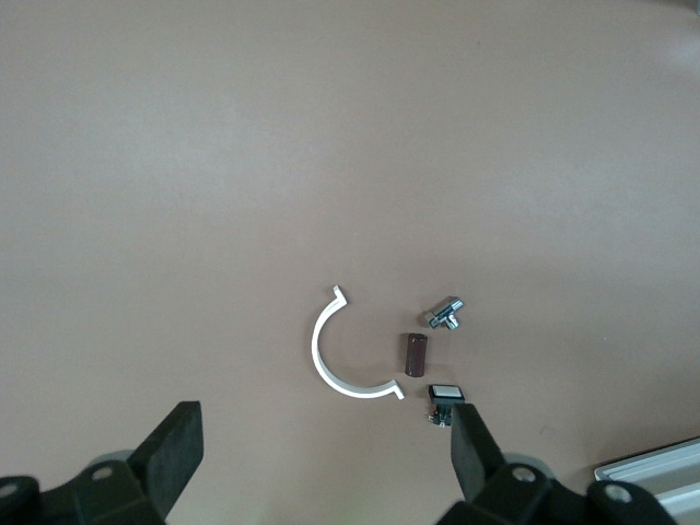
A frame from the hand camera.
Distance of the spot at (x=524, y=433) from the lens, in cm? 68.7
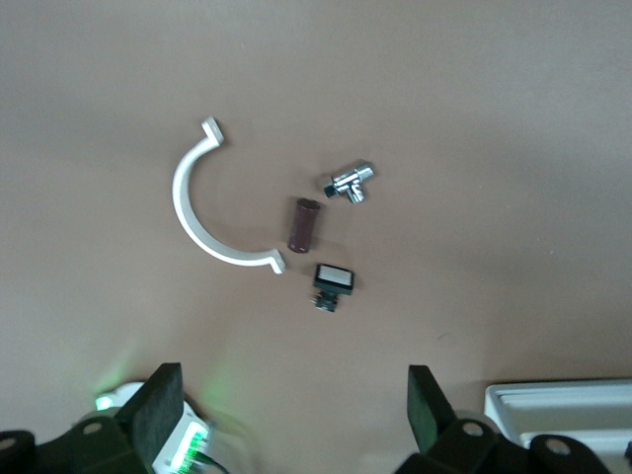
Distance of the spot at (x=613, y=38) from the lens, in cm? 36.2
